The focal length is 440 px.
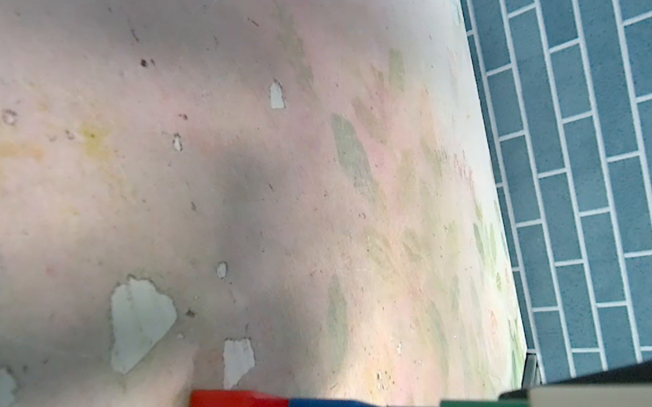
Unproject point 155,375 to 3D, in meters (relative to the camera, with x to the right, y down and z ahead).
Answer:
(-0.038, 0.036, 0.093)

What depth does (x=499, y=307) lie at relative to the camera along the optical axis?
0.486 metres

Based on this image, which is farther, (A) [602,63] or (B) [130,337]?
(A) [602,63]

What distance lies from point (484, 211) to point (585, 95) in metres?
0.262

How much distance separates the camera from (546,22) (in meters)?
0.639

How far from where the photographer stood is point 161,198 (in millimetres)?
103

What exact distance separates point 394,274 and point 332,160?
0.239ft

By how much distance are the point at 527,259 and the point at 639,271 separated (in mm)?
137

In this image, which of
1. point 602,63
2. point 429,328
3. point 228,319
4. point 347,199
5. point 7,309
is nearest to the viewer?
point 7,309

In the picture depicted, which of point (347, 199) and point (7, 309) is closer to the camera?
point (7, 309)

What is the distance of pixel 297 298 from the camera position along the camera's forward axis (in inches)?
5.75

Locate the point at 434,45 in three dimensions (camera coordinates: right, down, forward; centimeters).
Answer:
(9.5, -12.9, 41.0)

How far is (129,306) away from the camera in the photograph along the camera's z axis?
90mm

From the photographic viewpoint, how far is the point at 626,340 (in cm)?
65.6

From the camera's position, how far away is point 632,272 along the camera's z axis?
2.096 ft

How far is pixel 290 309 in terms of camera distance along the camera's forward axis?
0.463 feet

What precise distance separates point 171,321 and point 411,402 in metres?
0.158

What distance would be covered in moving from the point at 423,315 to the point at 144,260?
0.191 m

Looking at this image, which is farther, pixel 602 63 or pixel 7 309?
pixel 602 63

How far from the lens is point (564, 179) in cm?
65.7

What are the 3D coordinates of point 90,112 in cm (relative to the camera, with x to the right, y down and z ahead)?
(-5.0, -1.8, 9.1)

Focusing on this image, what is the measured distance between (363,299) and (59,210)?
0.437 ft

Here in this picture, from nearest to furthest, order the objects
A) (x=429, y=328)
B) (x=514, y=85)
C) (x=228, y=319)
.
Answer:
(x=228, y=319) < (x=429, y=328) < (x=514, y=85)
